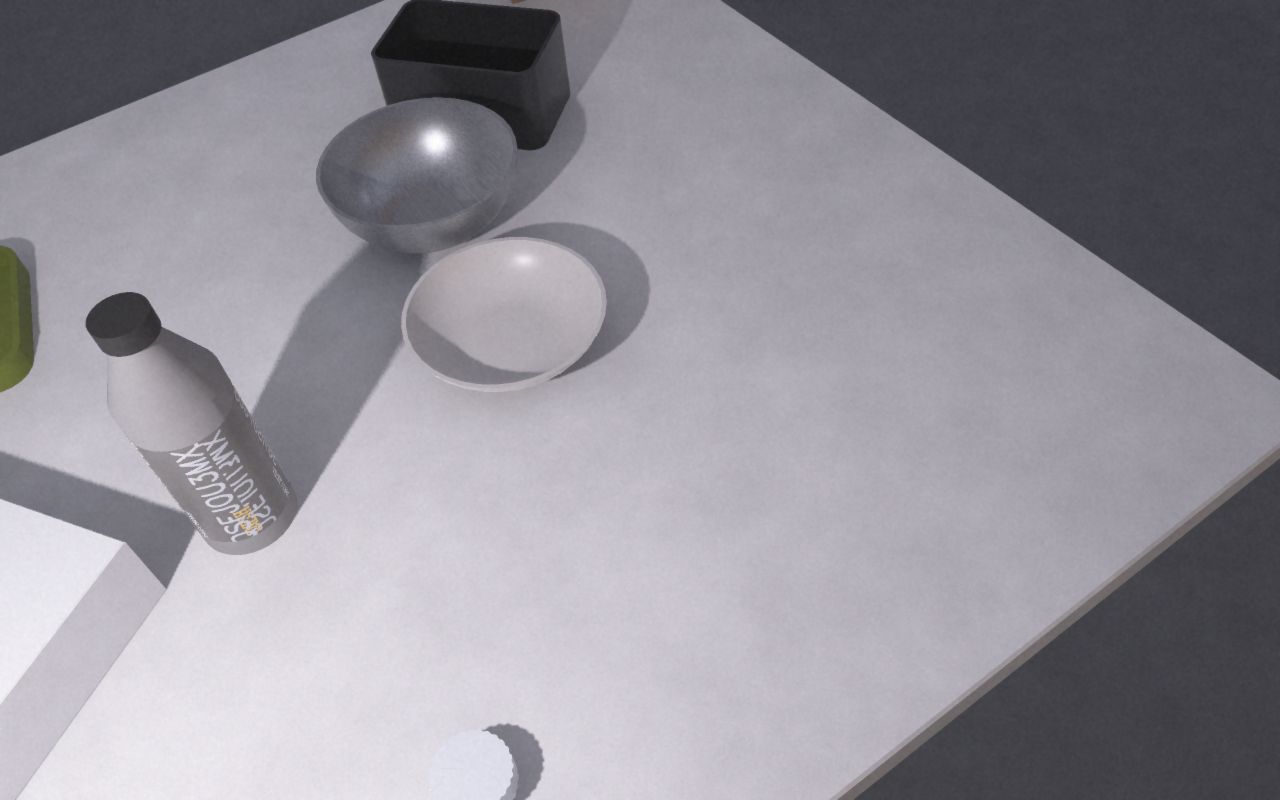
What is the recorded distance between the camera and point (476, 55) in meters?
0.877

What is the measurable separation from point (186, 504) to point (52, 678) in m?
0.107

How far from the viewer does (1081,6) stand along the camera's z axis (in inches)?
79.49

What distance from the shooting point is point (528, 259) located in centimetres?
72.7

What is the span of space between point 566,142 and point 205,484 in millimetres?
410

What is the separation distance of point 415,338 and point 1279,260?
1434 millimetres

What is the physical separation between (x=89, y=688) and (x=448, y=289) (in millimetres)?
322

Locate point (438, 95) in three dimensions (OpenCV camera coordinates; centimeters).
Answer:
(-15.6, -23.5, 81.2)

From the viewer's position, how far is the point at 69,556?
559mm

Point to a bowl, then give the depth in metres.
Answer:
(504, 314), 0.718 metres

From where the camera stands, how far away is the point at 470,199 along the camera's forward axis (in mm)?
794

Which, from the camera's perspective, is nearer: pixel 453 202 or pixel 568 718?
pixel 568 718

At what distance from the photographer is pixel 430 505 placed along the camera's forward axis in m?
0.630

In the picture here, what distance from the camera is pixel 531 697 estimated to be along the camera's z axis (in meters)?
0.552

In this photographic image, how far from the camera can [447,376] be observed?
0.665 meters

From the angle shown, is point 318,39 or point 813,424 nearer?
point 813,424

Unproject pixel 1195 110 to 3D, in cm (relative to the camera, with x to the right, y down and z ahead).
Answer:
(95.5, -49.8, 180.7)

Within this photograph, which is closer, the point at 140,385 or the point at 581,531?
the point at 140,385
